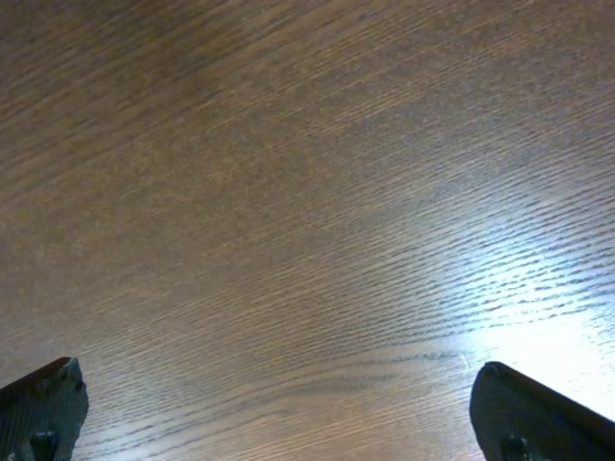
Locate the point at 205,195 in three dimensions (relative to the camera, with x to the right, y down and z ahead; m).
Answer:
(-0.049, -0.017, 0.197)

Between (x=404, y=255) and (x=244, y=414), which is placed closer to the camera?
(x=404, y=255)

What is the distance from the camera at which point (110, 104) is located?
182 mm

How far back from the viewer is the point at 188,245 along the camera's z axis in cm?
20.5

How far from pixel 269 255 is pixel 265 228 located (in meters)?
0.01

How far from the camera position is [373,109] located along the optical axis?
186 millimetres

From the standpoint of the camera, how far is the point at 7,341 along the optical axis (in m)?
0.22

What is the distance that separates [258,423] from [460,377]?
0.386 ft

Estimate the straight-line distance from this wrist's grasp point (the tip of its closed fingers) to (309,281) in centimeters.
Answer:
11.9

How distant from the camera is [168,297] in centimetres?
21.5

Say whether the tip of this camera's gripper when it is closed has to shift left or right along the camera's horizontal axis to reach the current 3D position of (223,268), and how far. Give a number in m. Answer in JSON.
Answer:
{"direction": "left", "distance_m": 0.036}

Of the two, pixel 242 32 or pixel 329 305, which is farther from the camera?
pixel 329 305

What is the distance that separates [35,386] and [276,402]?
18.1 centimetres

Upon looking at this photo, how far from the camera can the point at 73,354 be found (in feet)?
0.74

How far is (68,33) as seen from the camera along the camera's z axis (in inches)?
6.78

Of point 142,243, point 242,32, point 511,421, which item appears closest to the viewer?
point 511,421

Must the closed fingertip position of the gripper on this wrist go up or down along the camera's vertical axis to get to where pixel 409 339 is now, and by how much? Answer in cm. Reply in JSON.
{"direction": "down", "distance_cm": 2.4}

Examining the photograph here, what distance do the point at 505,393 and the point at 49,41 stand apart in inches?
8.28

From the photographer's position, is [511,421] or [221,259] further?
[221,259]

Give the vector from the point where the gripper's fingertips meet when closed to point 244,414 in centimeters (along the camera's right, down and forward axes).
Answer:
(-3.0, 7.3, 14.5)

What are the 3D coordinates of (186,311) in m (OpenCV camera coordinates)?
(-0.065, 0.043, 0.218)

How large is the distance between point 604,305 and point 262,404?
7.38 inches

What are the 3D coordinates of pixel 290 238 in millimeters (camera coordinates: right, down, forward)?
(-9, 4, 205)

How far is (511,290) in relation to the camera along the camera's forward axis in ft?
0.71

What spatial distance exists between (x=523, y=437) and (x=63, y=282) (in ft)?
0.70

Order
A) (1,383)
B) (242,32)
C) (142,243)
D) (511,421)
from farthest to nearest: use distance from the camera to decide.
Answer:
(1,383)
(142,243)
(242,32)
(511,421)

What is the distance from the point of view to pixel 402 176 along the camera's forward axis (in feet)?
0.64
